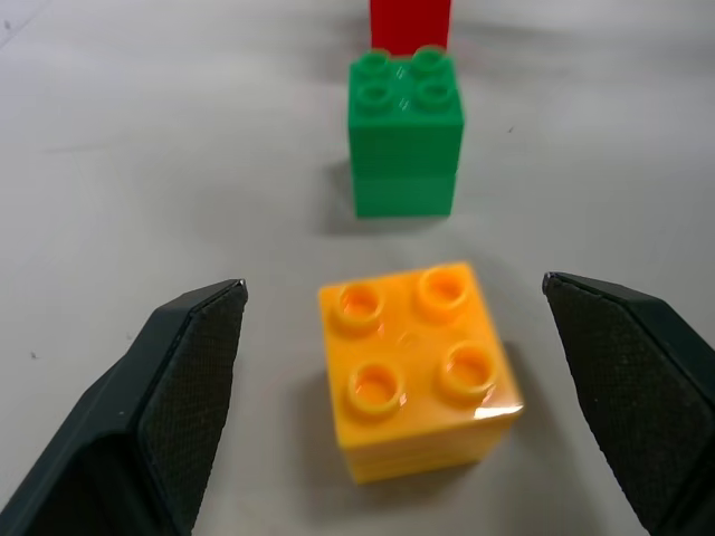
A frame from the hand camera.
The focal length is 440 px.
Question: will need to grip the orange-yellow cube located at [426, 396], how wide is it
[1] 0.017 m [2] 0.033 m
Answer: [2]

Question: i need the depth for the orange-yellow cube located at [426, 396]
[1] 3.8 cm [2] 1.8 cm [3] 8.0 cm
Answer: [3]

